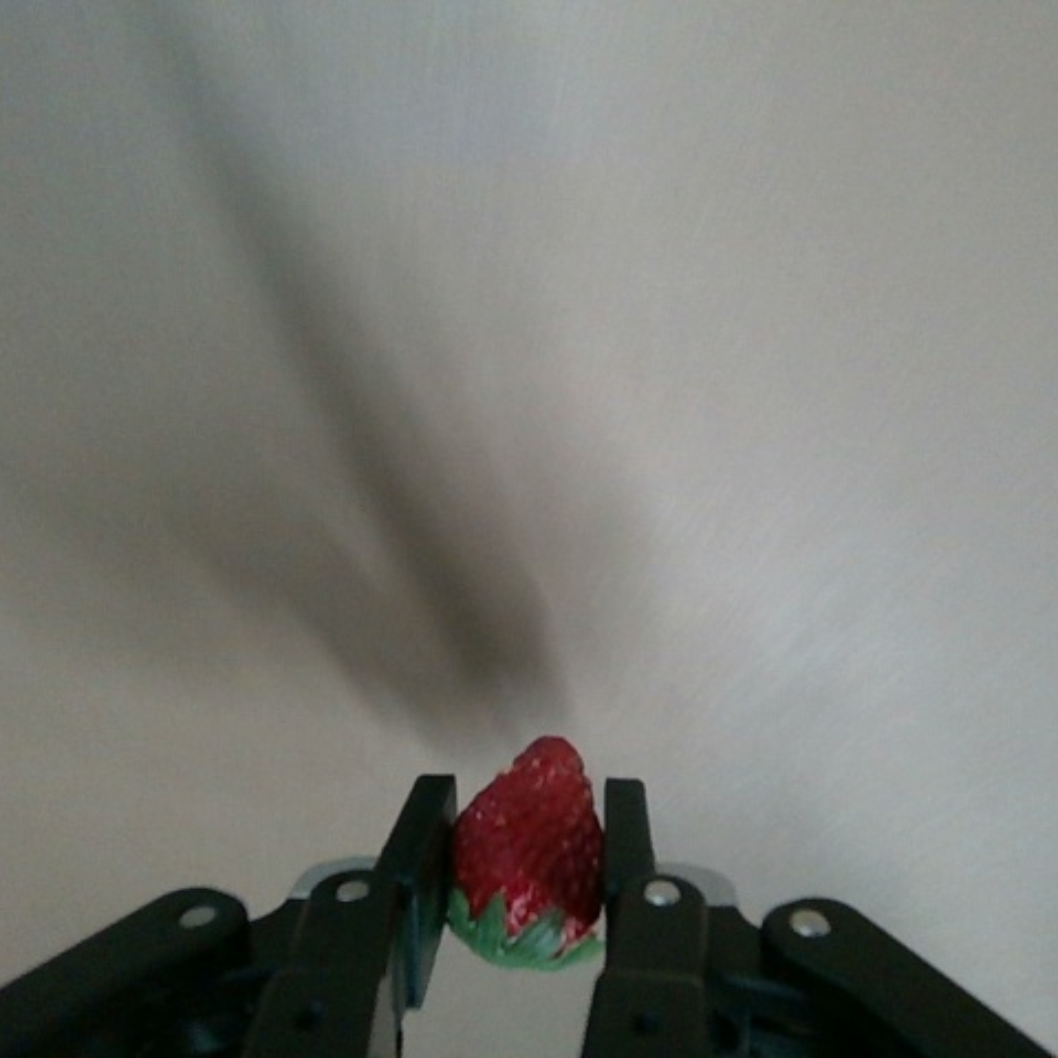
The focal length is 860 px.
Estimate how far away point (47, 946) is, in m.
0.20
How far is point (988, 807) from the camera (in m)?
0.20
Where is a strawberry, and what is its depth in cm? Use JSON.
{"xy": [525, 856], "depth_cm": 13.4}
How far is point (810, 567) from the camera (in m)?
0.18
